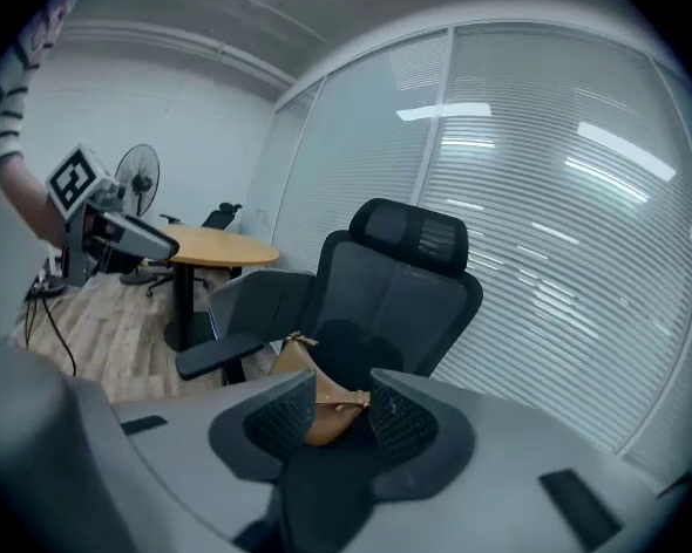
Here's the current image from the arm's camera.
[request] So how far is point [392, 383] from point [233, 289]? (Unit: inches) Answer in JSON.
[reply] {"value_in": 23.3}
[request] Where in the image can you see the bag? Answer in JSON.
[reply] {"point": [330, 409]}
[request] 8 inches — is point [492, 315] closer than that to the camera? Answer in JSON.
[reply] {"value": false}
